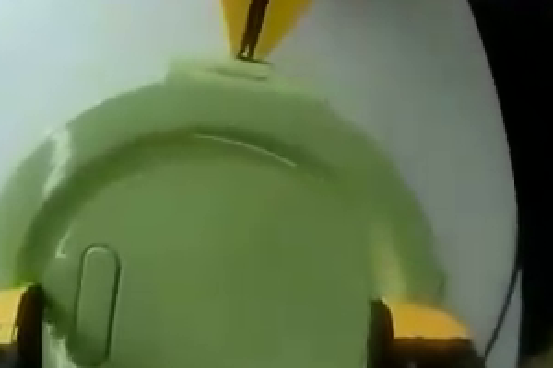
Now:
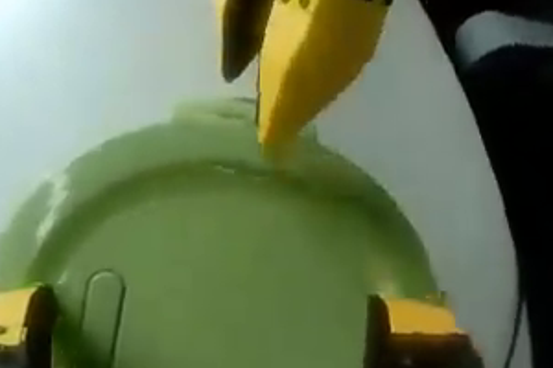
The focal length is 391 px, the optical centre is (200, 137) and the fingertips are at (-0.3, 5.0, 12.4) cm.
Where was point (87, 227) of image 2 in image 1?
[82, 198]
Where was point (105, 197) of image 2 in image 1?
[103, 164]
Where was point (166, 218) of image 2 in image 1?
[163, 185]
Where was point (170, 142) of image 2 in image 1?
[166, 106]
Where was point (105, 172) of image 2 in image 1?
[101, 137]
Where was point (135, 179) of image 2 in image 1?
[131, 145]
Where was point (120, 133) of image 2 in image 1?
[116, 92]
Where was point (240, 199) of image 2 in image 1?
[239, 167]
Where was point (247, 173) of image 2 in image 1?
[246, 141]
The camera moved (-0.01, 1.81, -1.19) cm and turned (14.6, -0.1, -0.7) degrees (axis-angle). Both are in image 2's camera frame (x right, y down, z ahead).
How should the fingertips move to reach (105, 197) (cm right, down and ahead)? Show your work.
Same point in image 1: (103, 164)
Lens distortion: small
With the camera's turn undone = (103, 164) rotated by (-14.6, 0.1, 0.7) degrees = (98, 267)
Disparity in y = 267 - 197 = 70 px
Pixels from centre = 267 - 137 = 130 px
Depth = (focal length · move down - pixels from centre · move ahead) / disparity = (391 · 1.81 - 130 · (-1.19)) / 70 = (707.71 - (-154.7)) / 70 = 862.41 / 70 = 12.3 cm
Right of the camera ≈ -3.1 cm
Down from the camera ≈ 2.0 cm
From the fingertips = (right, down, depth) - fingertips = (-3.1, 2.0, 12.3) - (-0.3, 5.0, 12.4) = (-2.8, -3.0, -0.1) cm
If I closed now, would that point be between the fingertips? no
